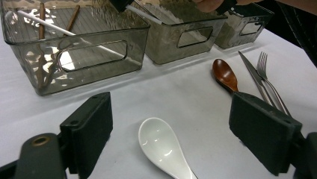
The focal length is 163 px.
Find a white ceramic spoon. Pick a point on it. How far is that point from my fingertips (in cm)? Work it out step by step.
Where the fingertips would meet: pixel (171, 100), depth ≈ 11.4 cm
White ceramic spoon: pixel (164, 149), depth ≈ 17.4 cm
Ahead = object depth − fingertip depth = 17.4 − 11.4 = 6.0 cm
Right of the fingertips ≈ -0.3 cm
Down from the fingertips ≈ 5.7 cm
Straight-line distance = √(ahead² + right² + down²) = √(6.0² + (-0.3)² + 5.7²) = 8.3 cm
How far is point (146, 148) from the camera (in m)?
0.17
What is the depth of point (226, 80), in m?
0.28
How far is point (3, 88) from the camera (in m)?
0.20
